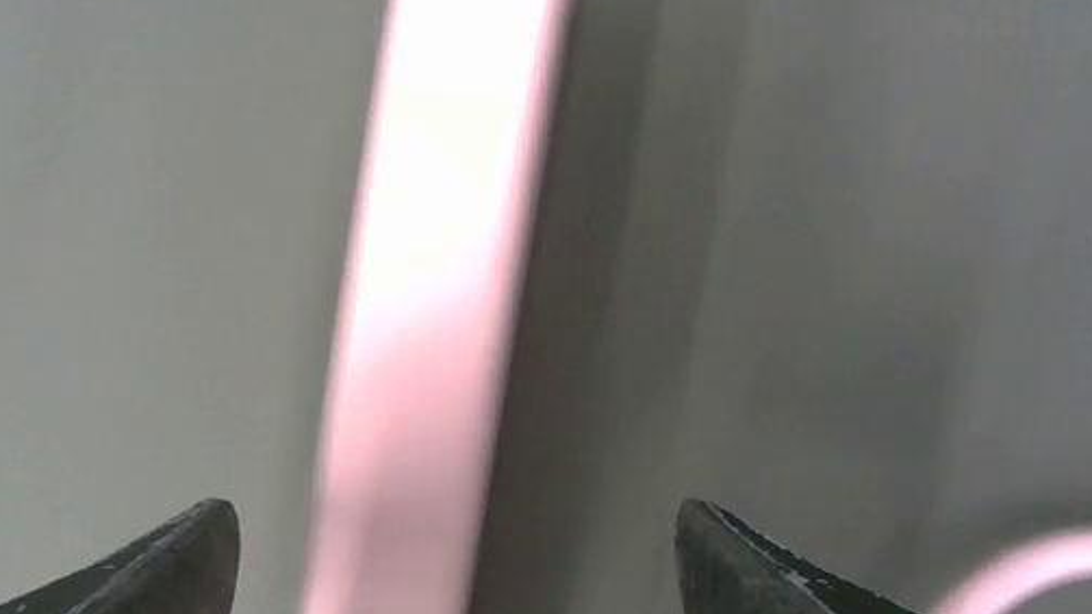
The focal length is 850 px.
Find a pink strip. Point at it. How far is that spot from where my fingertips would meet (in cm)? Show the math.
Where the fingertips would meet: pixel (456, 519), depth ≈ 14.9 cm
Pink strip: pixel (415, 419), depth ≈ 14.4 cm
Forward = object depth - fingertip depth = 14.4 - 14.9 = -0.5 cm
Right of the fingertips ≈ -0.7 cm
Down from the fingertips ≈ -1.8 cm
Straight-line distance = √(forward² + right² + down²) = √((-0.5)² + (-0.7)² + (-1.8)²) = 2.0 cm
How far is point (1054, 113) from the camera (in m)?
0.150
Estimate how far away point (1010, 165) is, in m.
0.152
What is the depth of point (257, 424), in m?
0.202
